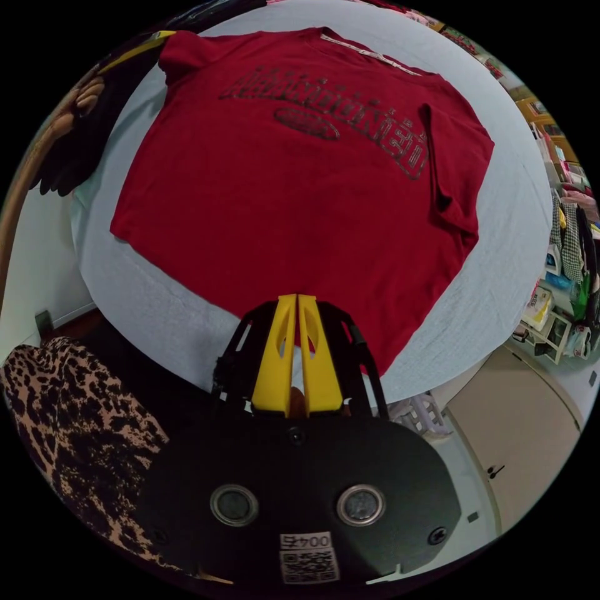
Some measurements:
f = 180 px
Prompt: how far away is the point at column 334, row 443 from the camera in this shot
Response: Around 43 mm.

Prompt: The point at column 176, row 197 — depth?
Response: Around 142 mm.

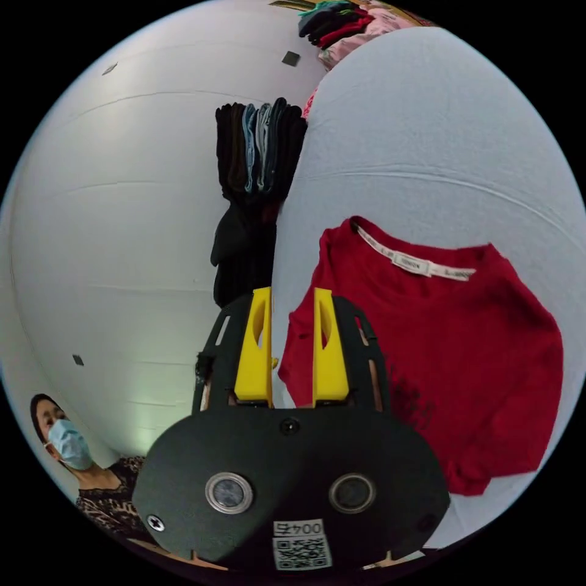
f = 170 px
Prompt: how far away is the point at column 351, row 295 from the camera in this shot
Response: Around 231 mm.

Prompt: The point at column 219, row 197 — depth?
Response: Around 659 mm.

